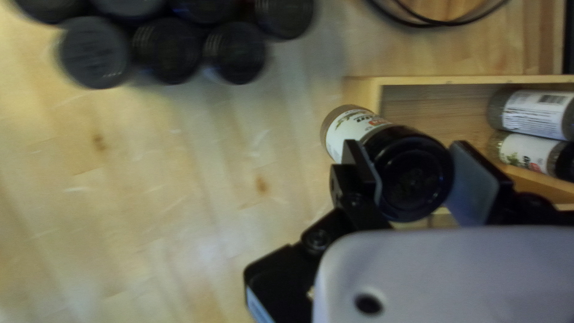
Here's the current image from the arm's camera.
Along the viewing direction, how far away is the black-lidded spice jar @ (x=413, y=173)? Round it. Spell it out.
six inches
Is the camera more than 7 inches away from pixel (x=47, y=143)?
yes
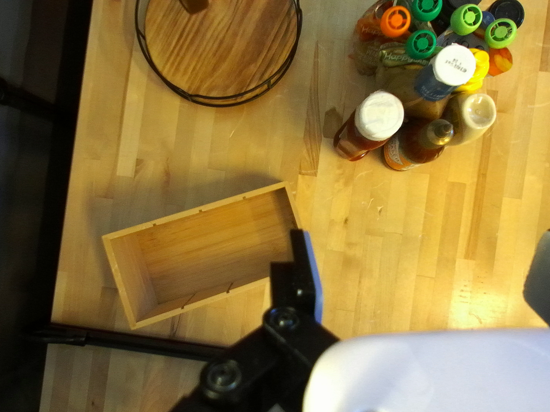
Along the viewing direction, how far away is the bare-floored box @ (x=205, y=248)? Round it. Spell it out.
twenty-four inches
Is the camera more than 5 inches away from pixel (x=499, y=383)?
no
